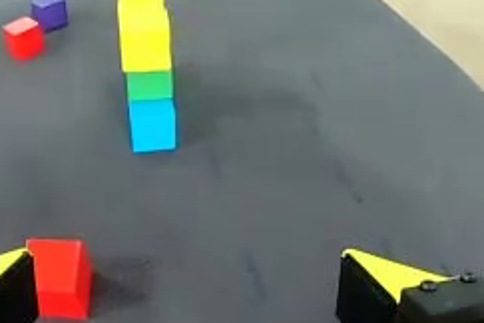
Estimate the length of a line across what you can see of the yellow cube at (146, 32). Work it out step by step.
True span ~ 3.0 cm
Edges: (121, 34), (171, 31)
Span in the image = sqrt((171 - 121)**2 + (34 - 31)**2) = 50 px
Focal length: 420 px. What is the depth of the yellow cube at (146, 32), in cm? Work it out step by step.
Depth = focal length * true span / span in the image = 420 * 3.0 / 50 = 25.2 cm
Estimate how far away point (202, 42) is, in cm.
41.8
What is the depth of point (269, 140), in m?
0.304
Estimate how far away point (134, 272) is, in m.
0.215
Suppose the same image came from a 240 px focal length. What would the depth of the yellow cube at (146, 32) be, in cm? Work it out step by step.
Depth = focal length * true span / span in the image = 240 * 3.0 / 50 = 14.4 cm
